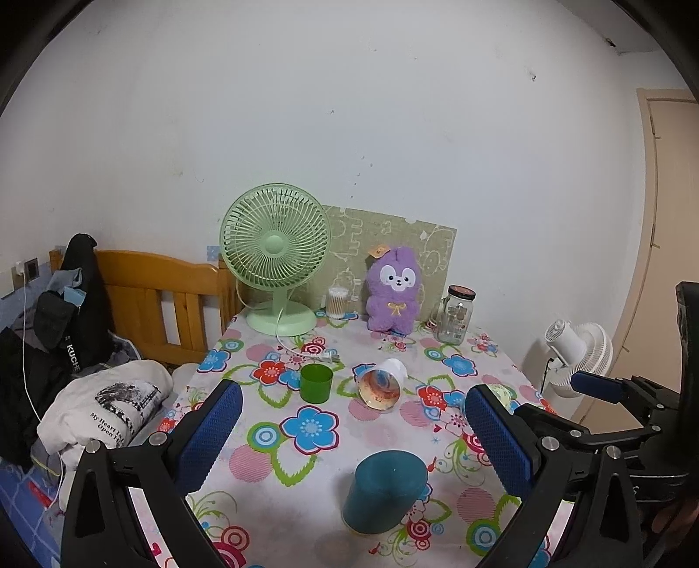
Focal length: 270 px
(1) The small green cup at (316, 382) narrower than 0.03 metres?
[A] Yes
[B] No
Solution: [B] No
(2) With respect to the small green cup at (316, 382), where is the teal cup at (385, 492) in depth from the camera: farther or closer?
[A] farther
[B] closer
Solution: [B] closer
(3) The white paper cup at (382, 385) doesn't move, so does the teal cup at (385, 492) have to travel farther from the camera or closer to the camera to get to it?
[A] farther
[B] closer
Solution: [A] farther
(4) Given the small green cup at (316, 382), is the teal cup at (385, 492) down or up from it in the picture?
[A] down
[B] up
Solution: [A] down
